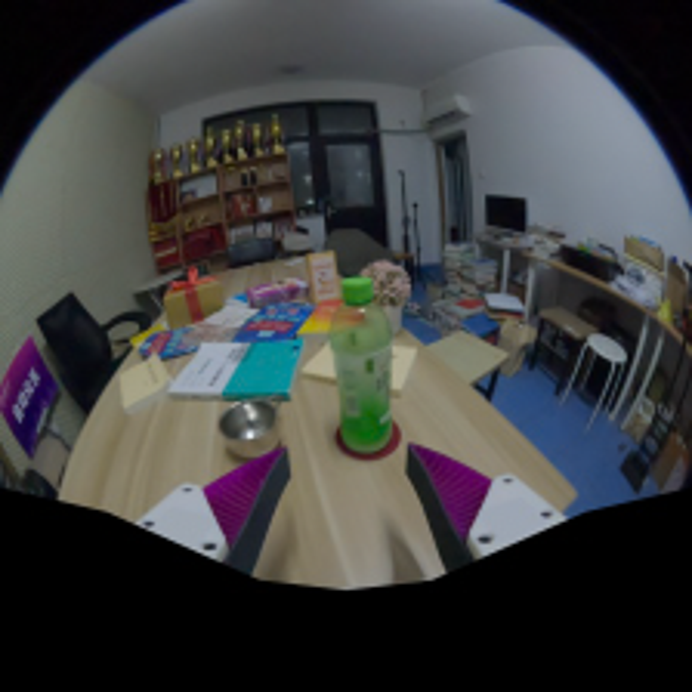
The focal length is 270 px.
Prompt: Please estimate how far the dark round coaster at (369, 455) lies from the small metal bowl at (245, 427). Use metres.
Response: 0.169 m.

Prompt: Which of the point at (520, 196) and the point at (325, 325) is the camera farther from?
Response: The point at (520, 196).

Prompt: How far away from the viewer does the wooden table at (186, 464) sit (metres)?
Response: 0.307 m.

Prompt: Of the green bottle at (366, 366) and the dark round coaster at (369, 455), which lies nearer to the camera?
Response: The green bottle.

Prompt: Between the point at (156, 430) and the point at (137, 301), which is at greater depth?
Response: The point at (137, 301).

